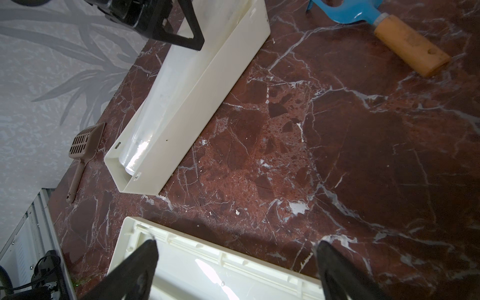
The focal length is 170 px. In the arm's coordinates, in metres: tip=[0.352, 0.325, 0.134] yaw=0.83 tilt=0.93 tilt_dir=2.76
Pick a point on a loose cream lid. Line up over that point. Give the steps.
Loose cream lid: pixel (208, 262)
Spot straight below the gripper: (279, 235)
Error right in the image ≈ -0.095 m
Error up in the image ≈ -0.033 m
Image right, in the arm's axes = (cos(yaw), sin(yaw)) = (cos(0.83), sin(0.83)) = (0.675, 0.738)
Image up, in the arm's axes = (-sin(yaw), cos(yaw)) = (-0.738, 0.675)
Move = error right * image right + error up * image up = -0.095 * (0.675, 0.738) + (-0.033) * (-0.738, 0.675) = (-0.040, -0.092) m
Target = tip + move = (0.352, 0.325) + (-0.040, -0.092) = (0.312, 0.233) m
Distance to move = sqrt((-0.040)^2 + (-0.092)^2) = 0.100 m
Lined up to begin with (within 0.02 m)? 0.100 >= 0.02, so no
